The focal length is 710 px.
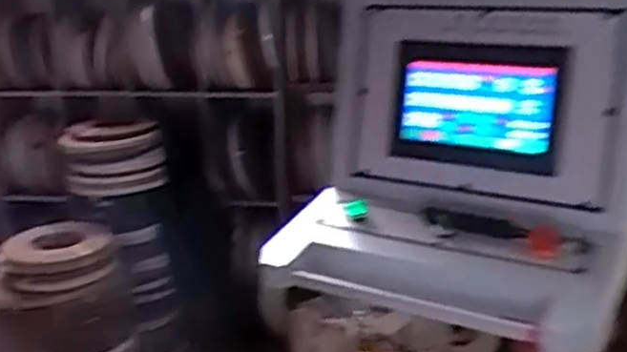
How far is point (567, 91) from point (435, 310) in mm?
391

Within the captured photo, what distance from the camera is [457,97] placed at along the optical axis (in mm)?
1161

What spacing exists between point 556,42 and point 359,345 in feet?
6.431

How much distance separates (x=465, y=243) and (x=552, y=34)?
0.339 m

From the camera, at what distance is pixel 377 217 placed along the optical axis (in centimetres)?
116.1

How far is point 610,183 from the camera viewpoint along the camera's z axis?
104.2 cm

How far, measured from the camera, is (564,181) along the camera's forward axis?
1.083 meters

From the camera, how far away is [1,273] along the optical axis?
2.717 metres

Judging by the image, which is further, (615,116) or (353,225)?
(353,225)

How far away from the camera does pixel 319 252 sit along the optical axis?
1.114 meters

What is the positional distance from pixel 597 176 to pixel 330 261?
0.420m

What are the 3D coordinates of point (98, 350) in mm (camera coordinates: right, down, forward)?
(-805, 655, 2662)

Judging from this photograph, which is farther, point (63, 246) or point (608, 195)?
point (63, 246)

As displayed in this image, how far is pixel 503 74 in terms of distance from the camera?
1114 mm

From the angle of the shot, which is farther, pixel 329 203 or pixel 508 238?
pixel 329 203

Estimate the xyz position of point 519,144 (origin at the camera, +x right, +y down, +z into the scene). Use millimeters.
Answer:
(323, -49, 1114)

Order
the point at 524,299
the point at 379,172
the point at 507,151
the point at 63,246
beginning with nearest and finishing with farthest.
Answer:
1. the point at 524,299
2. the point at 507,151
3. the point at 379,172
4. the point at 63,246

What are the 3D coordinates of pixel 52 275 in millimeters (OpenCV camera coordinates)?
(-988, 377, 2690)

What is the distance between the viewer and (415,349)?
9.323 ft

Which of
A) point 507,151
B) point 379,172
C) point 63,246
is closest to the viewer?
point 507,151

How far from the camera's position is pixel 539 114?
1104 millimetres

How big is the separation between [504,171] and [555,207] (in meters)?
0.099

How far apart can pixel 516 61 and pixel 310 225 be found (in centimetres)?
42.7
